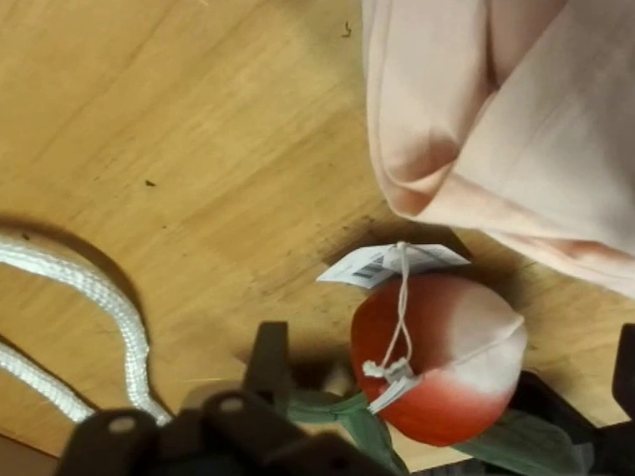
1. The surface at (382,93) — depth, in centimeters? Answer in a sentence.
From where the picture was taken, the surface at (382,93) is about 19.5 centimeters away.
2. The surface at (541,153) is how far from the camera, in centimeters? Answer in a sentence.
The surface at (541,153) is at a depth of 16.9 centimeters.
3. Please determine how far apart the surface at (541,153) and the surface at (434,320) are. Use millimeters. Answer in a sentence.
Between the surface at (541,153) and the surface at (434,320), the distance is 98 millimeters.
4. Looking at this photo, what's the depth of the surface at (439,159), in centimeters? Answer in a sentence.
The surface at (439,159) appears at a camera distance of 20.1 centimeters.
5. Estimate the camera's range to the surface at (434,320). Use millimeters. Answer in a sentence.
Measured from the camera, the surface at (434,320) is 248 millimeters away.
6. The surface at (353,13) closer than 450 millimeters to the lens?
Yes.
